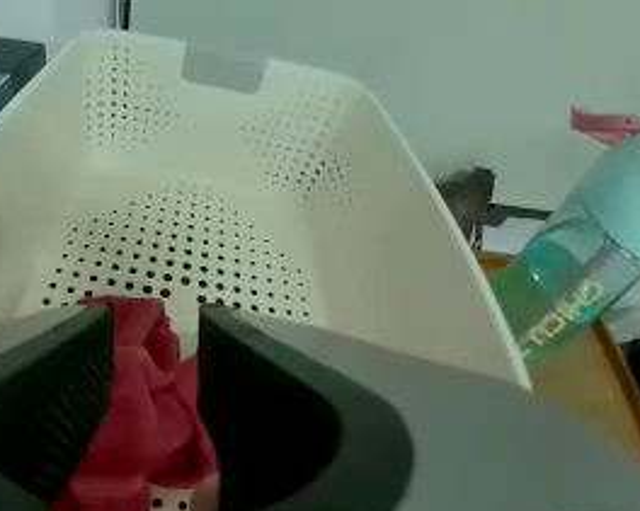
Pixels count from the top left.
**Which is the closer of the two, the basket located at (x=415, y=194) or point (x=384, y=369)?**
Point (x=384, y=369).

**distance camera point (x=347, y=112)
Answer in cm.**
32.0 cm.

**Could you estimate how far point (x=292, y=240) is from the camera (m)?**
0.357 m.

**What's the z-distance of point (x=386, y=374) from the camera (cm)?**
8.9 cm.

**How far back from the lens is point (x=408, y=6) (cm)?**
48.7 cm.

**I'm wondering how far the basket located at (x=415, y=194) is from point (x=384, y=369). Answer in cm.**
17.0 cm.

